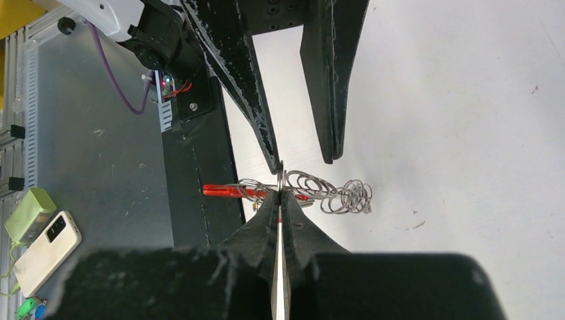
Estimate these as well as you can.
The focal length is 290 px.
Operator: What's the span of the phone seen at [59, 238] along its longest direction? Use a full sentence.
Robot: In the real world, the longest dimension of the phone seen at [59, 238] is about 6.7 in.
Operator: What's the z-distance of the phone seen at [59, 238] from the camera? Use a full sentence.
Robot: The camera sees the phone seen at [59, 238] at a depth of 21.8 in.
